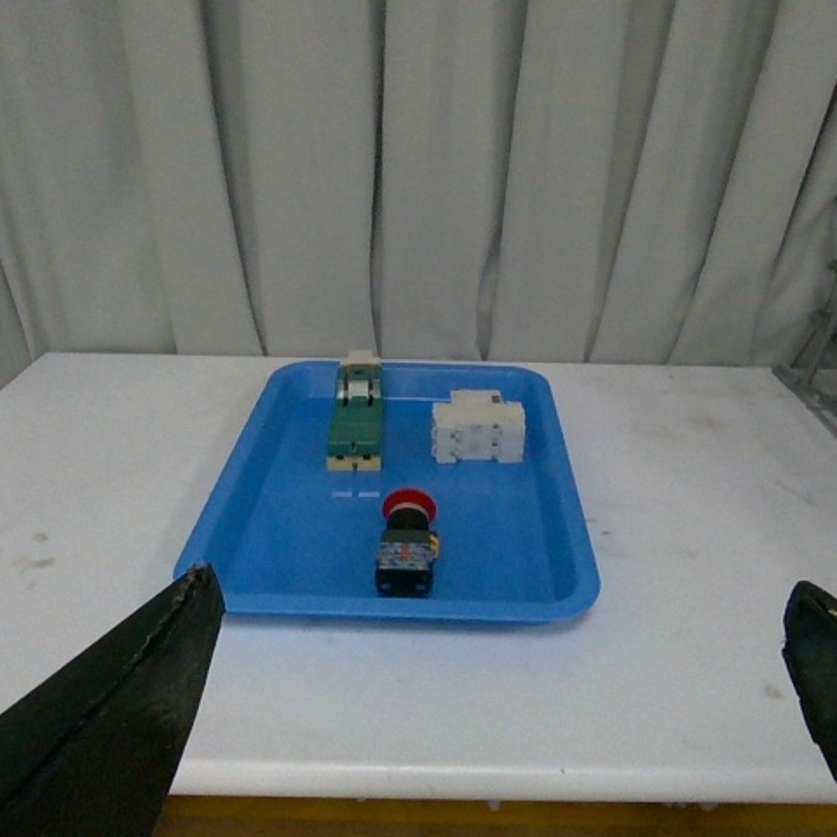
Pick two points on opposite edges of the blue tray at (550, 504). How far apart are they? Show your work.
Real size ≈ 26.2 cm
Edges: (217, 486), (578, 497)
Size in pixels = √((578 - 217)² + (497 - 486)²) = 361 px
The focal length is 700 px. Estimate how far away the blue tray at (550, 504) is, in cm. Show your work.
Depth = focal length × real size / size in pixels = 700 × 26.2 / 361 = 50.8 cm
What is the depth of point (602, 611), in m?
0.450
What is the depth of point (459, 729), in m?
0.373
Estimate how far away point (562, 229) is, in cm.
64.9
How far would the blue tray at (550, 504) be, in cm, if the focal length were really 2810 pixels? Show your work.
Depth = focal length × real size / size in pixels = 2810 × 26.2 / 361 = 203.9 cm
